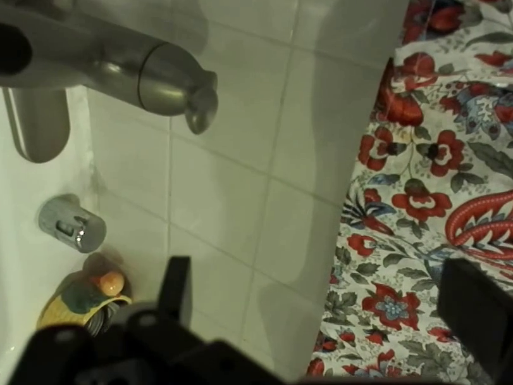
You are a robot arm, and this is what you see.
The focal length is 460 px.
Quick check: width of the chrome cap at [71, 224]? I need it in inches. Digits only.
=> 1.6
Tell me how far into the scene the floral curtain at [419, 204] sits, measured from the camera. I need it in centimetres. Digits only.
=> 25.2
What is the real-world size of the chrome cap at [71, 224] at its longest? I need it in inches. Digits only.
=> 3.0
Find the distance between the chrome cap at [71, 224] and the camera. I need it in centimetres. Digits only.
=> 48.1
